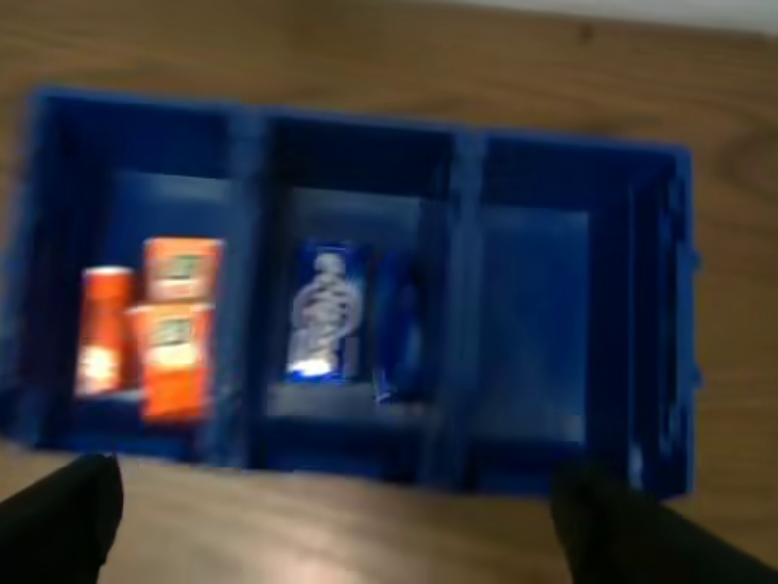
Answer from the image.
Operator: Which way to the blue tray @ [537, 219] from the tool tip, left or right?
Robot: right
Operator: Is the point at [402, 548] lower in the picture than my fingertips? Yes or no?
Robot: yes
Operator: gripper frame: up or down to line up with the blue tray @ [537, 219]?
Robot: down
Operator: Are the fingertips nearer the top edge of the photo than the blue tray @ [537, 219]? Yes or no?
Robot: no
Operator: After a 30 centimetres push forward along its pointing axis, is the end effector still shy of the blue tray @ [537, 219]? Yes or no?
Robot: no
